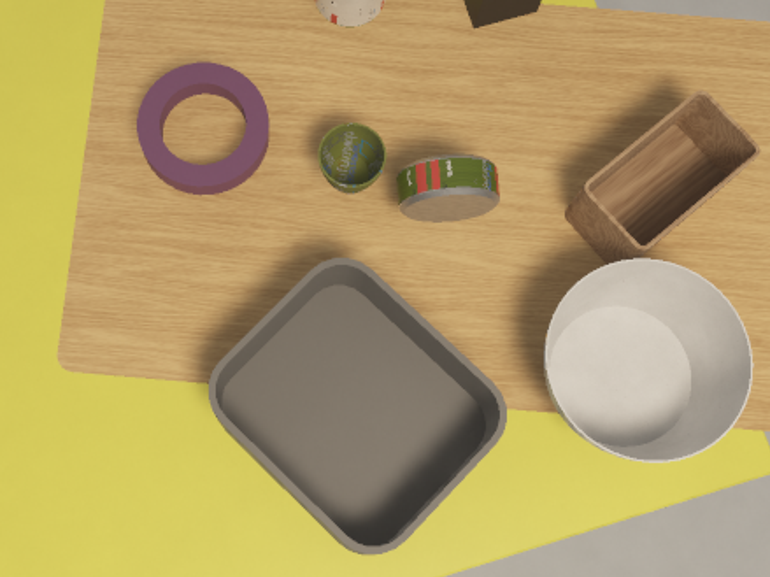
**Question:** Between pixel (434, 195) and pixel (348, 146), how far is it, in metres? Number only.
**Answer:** 0.112

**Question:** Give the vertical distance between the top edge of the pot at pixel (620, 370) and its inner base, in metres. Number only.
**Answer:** 0.083

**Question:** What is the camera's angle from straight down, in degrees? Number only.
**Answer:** 14

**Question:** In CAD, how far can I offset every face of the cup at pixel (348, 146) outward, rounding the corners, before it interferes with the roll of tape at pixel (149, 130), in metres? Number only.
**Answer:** 0.051

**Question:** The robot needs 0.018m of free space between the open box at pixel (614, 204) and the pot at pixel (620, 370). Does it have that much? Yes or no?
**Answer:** No

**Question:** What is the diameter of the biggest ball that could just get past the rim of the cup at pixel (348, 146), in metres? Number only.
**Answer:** 0.054

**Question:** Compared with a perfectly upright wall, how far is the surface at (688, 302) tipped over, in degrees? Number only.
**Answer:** 13

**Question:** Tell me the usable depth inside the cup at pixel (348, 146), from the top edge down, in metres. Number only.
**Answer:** 0.047

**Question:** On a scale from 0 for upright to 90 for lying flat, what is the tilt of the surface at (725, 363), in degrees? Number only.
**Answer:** 13

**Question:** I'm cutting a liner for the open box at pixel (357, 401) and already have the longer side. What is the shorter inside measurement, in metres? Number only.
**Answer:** 0.160

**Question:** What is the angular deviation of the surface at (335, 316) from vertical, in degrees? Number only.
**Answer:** 90

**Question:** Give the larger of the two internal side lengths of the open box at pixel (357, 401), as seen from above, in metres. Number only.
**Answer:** 0.189

